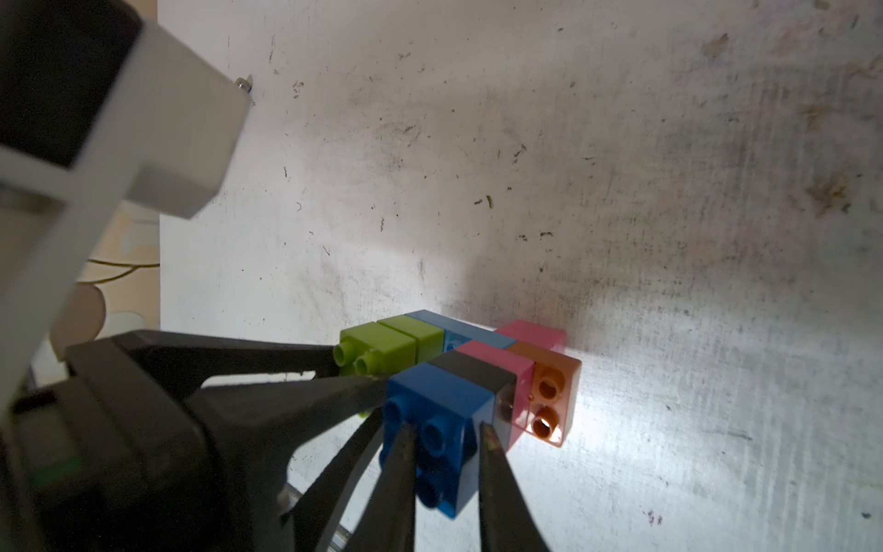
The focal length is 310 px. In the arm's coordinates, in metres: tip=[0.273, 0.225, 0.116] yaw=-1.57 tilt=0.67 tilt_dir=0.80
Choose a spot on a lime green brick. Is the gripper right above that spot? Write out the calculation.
Lime green brick: pixel (372, 351)
Spot straight below the gripper: (450, 445)
Error right in the picture ~ -0.056 m
Error up in the picture ~ 0.013 m
Picture right, in the arm's axes = (cos(yaw), sin(yaw)) = (cos(-1.57), sin(-1.57)) = (0.001, -1.000)
Picture up, in the arm's axes = (-sin(yaw), cos(yaw)) = (1.000, 0.001)
Move = error right * picture right + error up * picture up = -0.056 * (0.001, -1.000) + 0.013 * (1.000, 0.001) = (0.013, 0.056) m
New position = tip + move = (0.273, 0.225) + (0.013, 0.056) = (0.286, 0.281) m
Length of the move = sqrt(0.013**2 + 0.056**2) = 0.057 m
Lined up (within 0.02 m)? 0.057 >= 0.02, so no
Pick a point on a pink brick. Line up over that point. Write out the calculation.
Pink brick: pixel (498, 357)
Spot straight below the gripper: (450, 445)
Error right in the picture ~ -0.001 m
Error up in the picture ~ 0.014 m
Picture right, in the arm's axes = (cos(yaw), sin(yaw)) = (cos(-1.57), sin(-1.57)) = (0.001, -1.000)
Picture up, in the arm's axes = (-sin(yaw), cos(yaw)) = (1.000, 0.001)
Move = error right * picture right + error up * picture up = -0.001 * (0.001, -1.000) + 0.014 * (1.000, 0.001) = (0.014, 0.001) m
New position = tip + move = (0.273, 0.225) + (0.014, 0.001) = (0.287, 0.226) m
Length of the move = sqrt(0.014**2 + 0.001**2) = 0.014 m
Lined up before moving (within 0.02 m)? 0.014 < 0.02, so yes
